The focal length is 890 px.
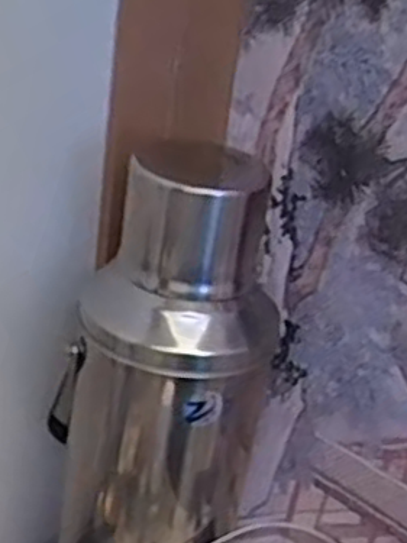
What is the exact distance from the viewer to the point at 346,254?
27.20 inches

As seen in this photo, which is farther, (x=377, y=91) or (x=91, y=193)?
(x=91, y=193)

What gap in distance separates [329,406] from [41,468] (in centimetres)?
25.5

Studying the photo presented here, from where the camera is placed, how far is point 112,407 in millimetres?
660

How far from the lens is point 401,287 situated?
0.666 meters

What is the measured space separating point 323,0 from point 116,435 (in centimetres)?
34.4

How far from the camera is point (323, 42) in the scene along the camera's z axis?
2.151 feet

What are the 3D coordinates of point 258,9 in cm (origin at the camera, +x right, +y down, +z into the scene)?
(3.9, -18.8, 68.1)

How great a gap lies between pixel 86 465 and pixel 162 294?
0.174 m

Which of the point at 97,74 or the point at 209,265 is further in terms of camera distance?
the point at 97,74

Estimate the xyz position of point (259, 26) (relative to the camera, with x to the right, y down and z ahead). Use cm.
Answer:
(4.0, -17.6, 68.3)

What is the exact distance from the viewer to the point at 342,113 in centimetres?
65.9

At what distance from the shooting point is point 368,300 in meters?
0.688

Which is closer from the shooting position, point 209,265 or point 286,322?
point 209,265

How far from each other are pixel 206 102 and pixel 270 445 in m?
0.299

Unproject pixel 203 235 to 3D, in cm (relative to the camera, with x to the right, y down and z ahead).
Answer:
(0.0, -2.3, 61.3)

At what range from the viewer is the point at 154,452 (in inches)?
27.14

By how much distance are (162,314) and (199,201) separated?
81 mm

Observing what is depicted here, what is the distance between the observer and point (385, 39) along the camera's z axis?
0.627 m

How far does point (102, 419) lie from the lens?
670 millimetres

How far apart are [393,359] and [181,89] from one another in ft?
0.876
